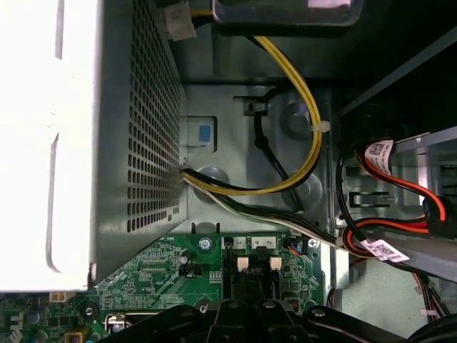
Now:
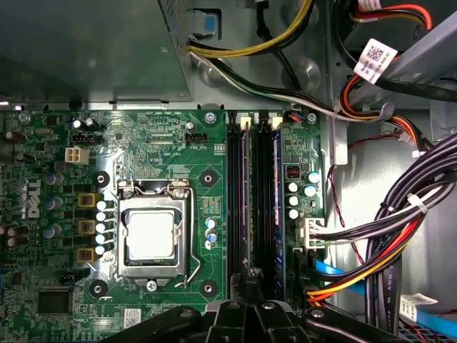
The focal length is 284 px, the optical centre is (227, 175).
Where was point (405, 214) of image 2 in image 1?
out of view
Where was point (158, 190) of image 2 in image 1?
hidden
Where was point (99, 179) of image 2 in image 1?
[87, 311]
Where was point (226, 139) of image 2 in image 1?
[222, 266]
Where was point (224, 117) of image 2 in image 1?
[220, 242]
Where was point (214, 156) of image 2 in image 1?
[209, 285]
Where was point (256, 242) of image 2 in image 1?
out of view
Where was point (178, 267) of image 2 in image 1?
out of view
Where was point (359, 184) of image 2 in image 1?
[360, 302]
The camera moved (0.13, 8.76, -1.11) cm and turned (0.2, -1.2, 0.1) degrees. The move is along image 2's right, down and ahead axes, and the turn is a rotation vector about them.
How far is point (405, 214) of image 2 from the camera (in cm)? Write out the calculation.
Same point in image 1: out of view, so can't triangulate
Estimated depth ≈ 14.4 cm
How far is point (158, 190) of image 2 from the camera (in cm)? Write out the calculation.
Same point in image 1: hidden, so can't triangulate
Estimated depth ≈ 19.4 cm
